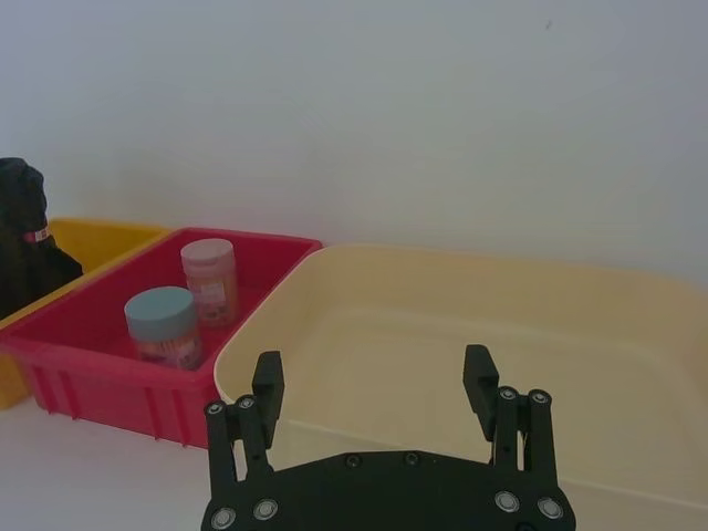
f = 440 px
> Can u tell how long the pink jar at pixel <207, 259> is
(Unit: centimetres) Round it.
9 centimetres.
